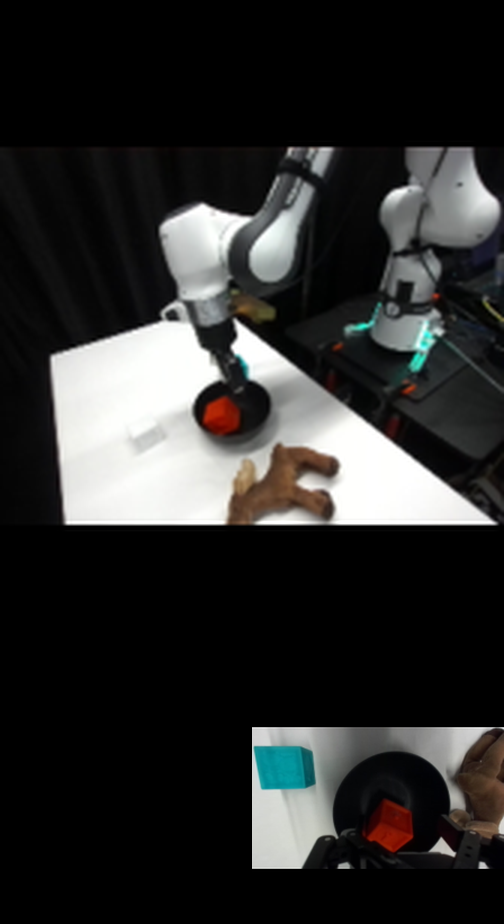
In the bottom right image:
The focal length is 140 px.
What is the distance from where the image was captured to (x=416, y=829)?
0.25 metres

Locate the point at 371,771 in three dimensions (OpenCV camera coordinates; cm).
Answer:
(-1.1, -4.8, 23.4)

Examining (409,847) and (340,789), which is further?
(409,847)

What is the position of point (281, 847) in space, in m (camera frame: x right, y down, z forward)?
(-0.179, 0.088, 0.252)

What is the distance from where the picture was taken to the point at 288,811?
24.2 centimetres

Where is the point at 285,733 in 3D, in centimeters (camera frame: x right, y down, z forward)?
(-14.9, -10.6, 21.7)

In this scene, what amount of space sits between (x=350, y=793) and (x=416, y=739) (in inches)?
6.07

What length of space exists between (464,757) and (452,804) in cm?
9.3

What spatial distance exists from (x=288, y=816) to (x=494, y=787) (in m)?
0.36

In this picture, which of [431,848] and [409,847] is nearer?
[431,848]

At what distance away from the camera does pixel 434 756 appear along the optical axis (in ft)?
0.84

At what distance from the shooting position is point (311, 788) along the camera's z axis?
9.42 inches

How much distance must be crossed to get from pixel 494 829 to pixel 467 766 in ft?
0.37

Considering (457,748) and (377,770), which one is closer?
(377,770)

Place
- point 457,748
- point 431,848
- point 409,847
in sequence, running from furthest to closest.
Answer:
point 457,748, point 409,847, point 431,848

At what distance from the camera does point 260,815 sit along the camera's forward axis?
9.32 inches

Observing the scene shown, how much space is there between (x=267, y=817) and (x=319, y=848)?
0.707 feet

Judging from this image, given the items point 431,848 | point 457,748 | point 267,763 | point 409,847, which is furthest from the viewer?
point 457,748

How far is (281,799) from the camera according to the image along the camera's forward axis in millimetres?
236

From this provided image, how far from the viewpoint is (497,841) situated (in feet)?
0.33

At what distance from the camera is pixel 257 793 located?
229 mm

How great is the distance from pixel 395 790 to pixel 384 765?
0.05 meters

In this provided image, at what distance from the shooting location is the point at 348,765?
240 millimetres
